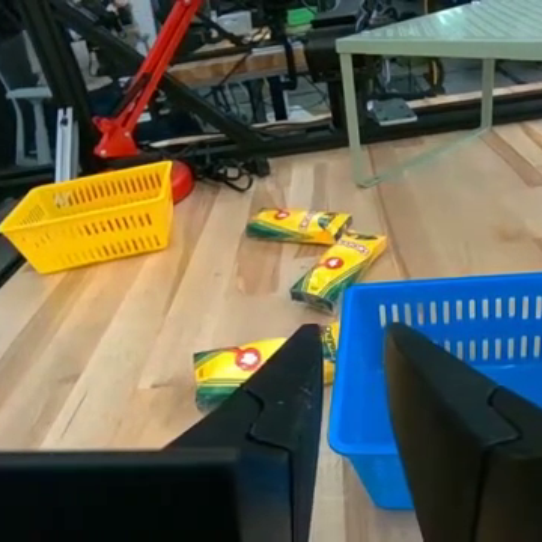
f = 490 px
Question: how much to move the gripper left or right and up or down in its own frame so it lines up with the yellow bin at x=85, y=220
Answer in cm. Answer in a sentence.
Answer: In the gripper's own frame, pointing the fingers straight at the yellow bin at x=85, y=220 calls for a shift of 22.2 centimetres to the left and 6.2 centimetres down.

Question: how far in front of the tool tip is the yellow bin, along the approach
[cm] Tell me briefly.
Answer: Something like 33.3 centimetres.

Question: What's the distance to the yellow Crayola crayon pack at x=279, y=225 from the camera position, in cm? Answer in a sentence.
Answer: It's about 45.5 centimetres away.

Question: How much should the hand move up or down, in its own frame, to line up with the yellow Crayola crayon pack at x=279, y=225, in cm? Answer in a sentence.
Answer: The up/down move of the end effector in its own frame that lines it up with the yellow Crayola crayon pack at x=279, y=225 is 6.9 centimetres down.

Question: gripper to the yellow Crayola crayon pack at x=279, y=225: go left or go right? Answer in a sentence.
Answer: For the yellow Crayola crayon pack at x=279, y=225, it's left.

